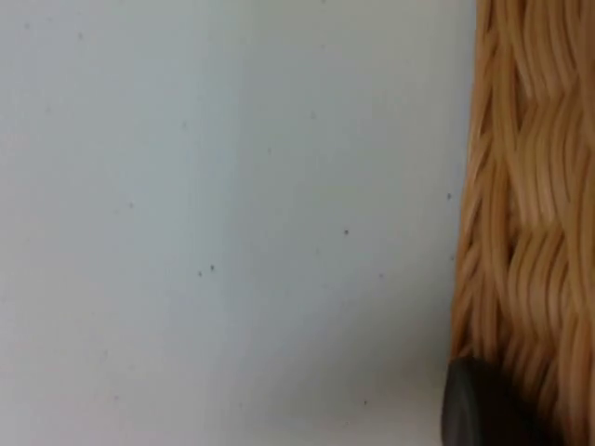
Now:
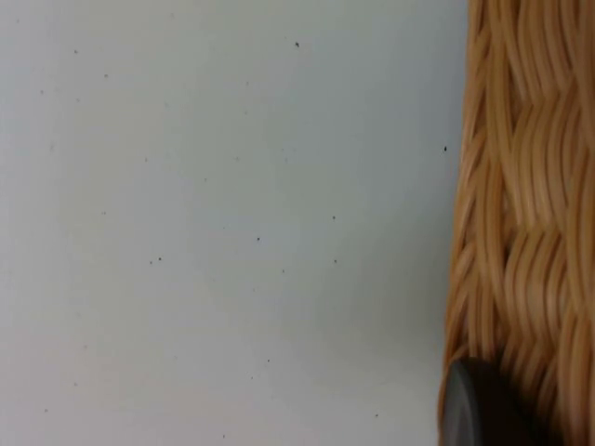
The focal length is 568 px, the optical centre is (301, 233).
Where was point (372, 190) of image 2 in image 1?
hidden
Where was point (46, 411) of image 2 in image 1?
out of view
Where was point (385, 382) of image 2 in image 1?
hidden
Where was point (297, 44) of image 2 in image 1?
out of view
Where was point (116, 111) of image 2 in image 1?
[152, 54]
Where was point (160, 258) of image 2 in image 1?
[222, 263]
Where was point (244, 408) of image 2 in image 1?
out of view
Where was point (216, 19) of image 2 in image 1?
out of view
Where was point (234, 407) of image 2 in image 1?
out of view
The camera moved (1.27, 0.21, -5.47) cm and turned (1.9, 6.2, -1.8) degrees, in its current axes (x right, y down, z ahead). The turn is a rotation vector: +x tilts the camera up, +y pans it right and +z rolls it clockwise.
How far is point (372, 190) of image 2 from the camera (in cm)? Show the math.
Match in image 1: hidden, so can't triangulate
Estimated depth ≈ 20.3 cm
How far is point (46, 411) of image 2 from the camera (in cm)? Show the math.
Match in image 1: out of view, so can't triangulate
Estimated depth ≈ 16.2 cm
